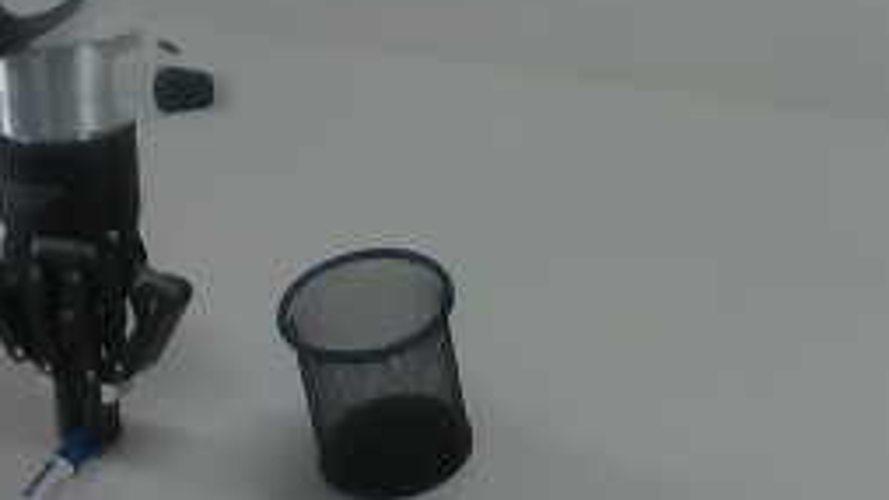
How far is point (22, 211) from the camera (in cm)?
108.6
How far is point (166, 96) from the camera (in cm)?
108.9
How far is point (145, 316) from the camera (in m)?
1.10
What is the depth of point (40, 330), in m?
1.13
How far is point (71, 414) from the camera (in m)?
1.15
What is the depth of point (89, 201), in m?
1.08
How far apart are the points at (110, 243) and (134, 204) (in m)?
0.03
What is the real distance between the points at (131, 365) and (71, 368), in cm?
5.1
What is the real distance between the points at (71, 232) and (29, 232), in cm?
2.2
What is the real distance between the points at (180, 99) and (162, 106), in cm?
1.0
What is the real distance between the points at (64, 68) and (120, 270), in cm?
11.5
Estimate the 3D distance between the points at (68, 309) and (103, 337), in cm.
2.4
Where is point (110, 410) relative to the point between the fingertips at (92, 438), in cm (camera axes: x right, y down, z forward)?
1.3, -1.8, -2.0
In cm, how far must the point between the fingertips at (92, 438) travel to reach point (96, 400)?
3.3
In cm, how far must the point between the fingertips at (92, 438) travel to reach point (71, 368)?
4.1
